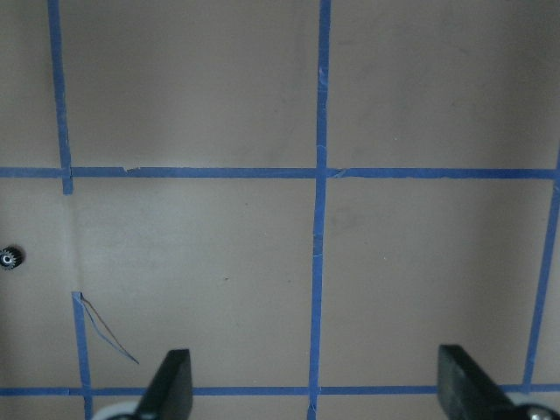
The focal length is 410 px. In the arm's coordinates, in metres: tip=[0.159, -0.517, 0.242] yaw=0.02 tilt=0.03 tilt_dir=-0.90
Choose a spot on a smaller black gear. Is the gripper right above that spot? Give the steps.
Smaller black gear: pixel (10, 255)
Where the gripper would land: (289, 233)
Offset right in the picture ~ -0.277 m
Offset up in the picture ~ -0.014 m
Picture right, in the arm's axes = (cos(yaw), sin(yaw)) = (cos(0.02), sin(0.02)) = (1.000, 0.020)
Picture up, in the arm's axes = (-sin(yaw), cos(yaw)) = (-0.020, 1.000)
Move = offset right * picture right + offset up * picture up = -0.277 * (1.000, 0.020) + (-0.014) * (-0.020, 1.000) = (-0.277, -0.020) m
Target = tip + move = (0.159, -0.517) + (-0.277, -0.020) = (-0.118, -0.537) m
Distance to move = sqrt((-0.277)**2 + (-0.020)**2) = 0.278 m
Lined up (within 0.02 m)? 0.278 >= 0.02, so no
